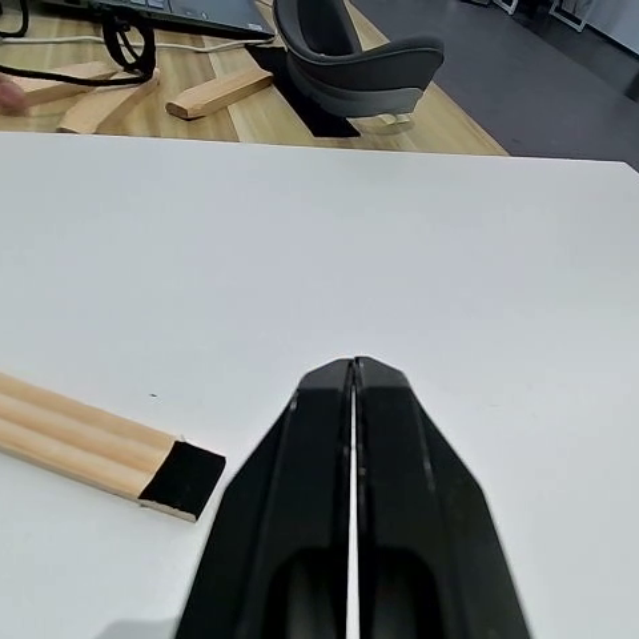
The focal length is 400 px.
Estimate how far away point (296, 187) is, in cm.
29.2
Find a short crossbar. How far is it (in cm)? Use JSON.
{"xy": [63, 433], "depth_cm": 15.0}
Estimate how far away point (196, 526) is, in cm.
14.5
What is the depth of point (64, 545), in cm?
13.1
